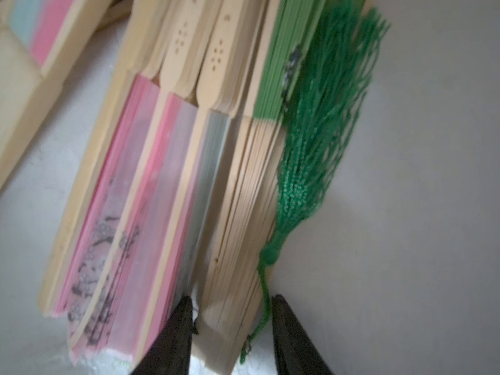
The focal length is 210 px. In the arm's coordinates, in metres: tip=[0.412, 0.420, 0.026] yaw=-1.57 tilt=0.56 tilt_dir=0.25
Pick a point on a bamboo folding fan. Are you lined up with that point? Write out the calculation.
Bamboo folding fan: pixel (233, 259)
Going straight down, the gripper lands at: (235, 307)
Gap right in the picture: about 0.001 m
Gap up in the picture: about 0.023 m
Picture right, in the arm's axes = (cos(yaw), sin(yaw)) = (cos(-1.57), sin(-1.57)) = (0.001, -1.000)
Picture up, in the arm's axes = (-sin(yaw), cos(yaw)) = (1.000, 0.001)
Move = gap right * picture right + gap up * picture up = 0.001 * (0.001, -1.000) + 0.023 * (1.000, 0.001) = (0.023, -0.001) m
Goal = tip + move = (0.412, 0.420) + (0.023, -0.001) = (0.435, 0.419) m
Length of the move = sqrt(0.023^2 + (-0.001)^2) = 0.023 m
Lined up (within 0.02 m)? 0.023 >= 0.02, so no
